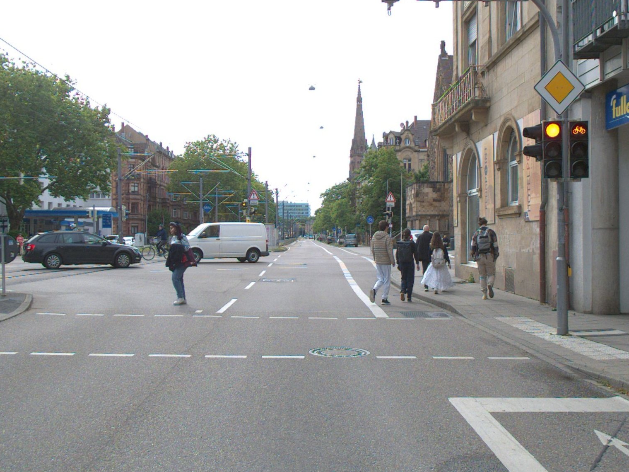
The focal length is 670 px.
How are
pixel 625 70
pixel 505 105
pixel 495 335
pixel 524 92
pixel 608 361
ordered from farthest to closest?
pixel 505 105 > pixel 524 92 > pixel 625 70 > pixel 495 335 > pixel 608 361

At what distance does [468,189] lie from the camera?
2099cm

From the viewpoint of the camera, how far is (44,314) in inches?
472

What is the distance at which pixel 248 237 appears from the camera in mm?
33845

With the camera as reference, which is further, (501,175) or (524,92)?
(501,175)

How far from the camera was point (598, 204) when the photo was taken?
12.1m

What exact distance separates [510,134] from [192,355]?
11.1 meters

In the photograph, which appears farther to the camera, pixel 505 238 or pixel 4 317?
pixel 505 238

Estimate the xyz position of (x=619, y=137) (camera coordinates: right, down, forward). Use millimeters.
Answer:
(5568, -1716, 12134)

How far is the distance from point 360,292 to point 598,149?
795cm

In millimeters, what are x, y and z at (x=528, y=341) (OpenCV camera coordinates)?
(3061, 1439, 9559)

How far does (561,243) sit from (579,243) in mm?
434

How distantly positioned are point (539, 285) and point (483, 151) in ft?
17.4

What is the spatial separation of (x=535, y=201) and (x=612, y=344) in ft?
18.6

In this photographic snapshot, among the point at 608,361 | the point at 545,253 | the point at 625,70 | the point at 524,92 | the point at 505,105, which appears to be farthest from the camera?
the point at 505,105

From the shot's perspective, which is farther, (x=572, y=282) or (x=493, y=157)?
(x=493, y=157)

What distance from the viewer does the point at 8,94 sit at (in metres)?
64.3

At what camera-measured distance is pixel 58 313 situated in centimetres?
1223

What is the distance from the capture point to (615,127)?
1183 cm

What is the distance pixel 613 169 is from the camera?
12.1m

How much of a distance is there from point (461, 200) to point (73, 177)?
6460cm

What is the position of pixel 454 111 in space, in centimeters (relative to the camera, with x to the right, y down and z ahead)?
(418, -354, 1988)

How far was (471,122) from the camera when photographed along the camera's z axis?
19558mm
